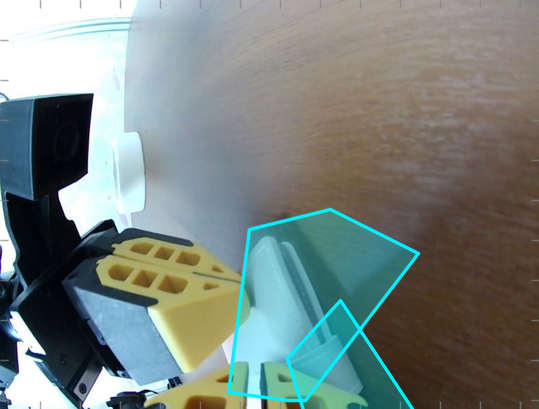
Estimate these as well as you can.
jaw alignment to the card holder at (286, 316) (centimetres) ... right 0.5 and up 1.5
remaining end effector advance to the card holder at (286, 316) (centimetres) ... 1.0
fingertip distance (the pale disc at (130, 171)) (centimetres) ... 31.3
